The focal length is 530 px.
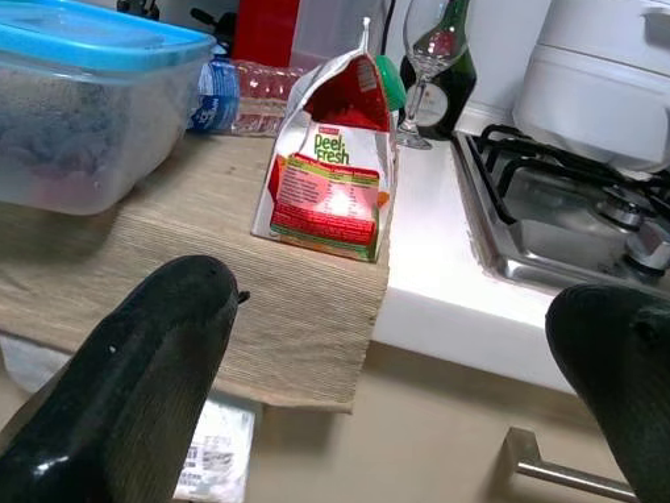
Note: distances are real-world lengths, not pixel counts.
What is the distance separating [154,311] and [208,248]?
196mm

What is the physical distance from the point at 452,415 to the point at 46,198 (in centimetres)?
24.0

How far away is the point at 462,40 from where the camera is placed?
1.995ft

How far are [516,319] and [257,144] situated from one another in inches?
10.06

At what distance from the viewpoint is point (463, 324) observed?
0.269 meters

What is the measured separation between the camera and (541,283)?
0.306 metres

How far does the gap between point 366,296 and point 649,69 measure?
405 millimetres

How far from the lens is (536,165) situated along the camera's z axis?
1.595ft

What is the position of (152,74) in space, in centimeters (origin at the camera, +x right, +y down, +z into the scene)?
(-7.9, -7.7, 23.4)

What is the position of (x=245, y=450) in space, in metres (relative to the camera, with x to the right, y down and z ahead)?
(-0.051, 0.114, 0.307)

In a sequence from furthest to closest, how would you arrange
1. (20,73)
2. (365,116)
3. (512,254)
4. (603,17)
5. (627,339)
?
(603,17) → (512,254) → (365,116) → (20,73) → (627,339)

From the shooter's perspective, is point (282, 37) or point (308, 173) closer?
point (308, 173)

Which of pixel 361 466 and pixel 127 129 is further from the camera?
pixel 361 466

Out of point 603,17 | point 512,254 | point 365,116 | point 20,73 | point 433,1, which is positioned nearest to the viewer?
point 20,73

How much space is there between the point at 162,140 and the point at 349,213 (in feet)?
0.365

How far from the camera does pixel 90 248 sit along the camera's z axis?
0.888ft

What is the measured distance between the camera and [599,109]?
1.671 ft

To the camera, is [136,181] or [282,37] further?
[282,37]

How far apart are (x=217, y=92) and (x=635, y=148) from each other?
1.315 feet

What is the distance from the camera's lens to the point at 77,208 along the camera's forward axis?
9.85 inches

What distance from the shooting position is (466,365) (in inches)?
10.90

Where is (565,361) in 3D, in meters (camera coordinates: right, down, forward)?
(0.042, 0.020, 0.095)

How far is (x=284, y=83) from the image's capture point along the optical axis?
467mm
